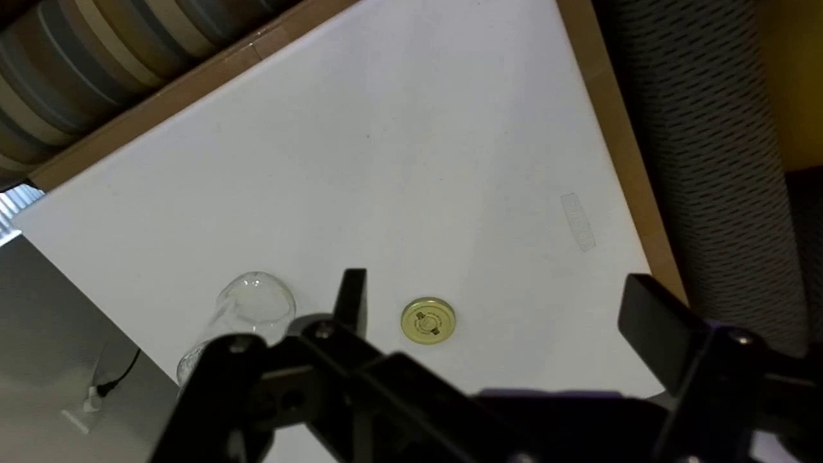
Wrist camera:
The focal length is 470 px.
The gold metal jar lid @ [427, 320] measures 3 in across.
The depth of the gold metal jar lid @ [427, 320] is 23 in.
